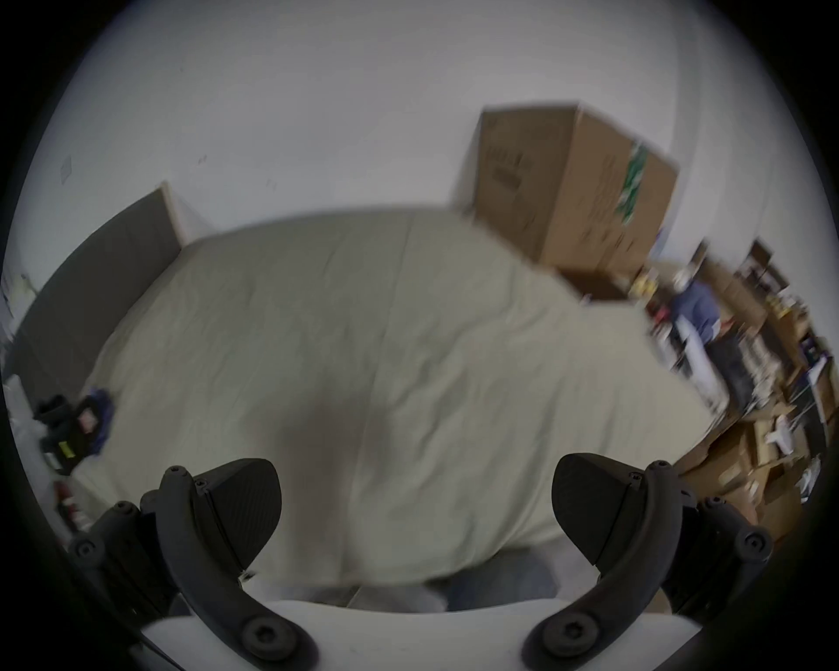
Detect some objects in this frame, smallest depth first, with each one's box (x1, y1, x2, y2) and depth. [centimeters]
beige bed sheet: [73, 210, 711, 585]; 36.4 cm
large cardboard box: [475, 106, 677, 273]; 48.5 cm

